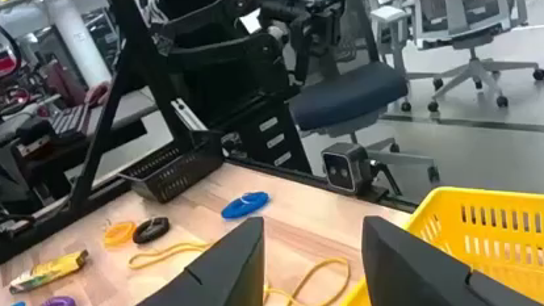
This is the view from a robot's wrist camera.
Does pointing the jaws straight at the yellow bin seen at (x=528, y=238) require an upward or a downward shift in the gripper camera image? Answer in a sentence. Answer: Move down in the image.
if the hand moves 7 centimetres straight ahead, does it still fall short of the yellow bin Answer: Yep.
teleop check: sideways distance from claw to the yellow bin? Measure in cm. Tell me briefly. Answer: About 15.9 centimetres to the right.
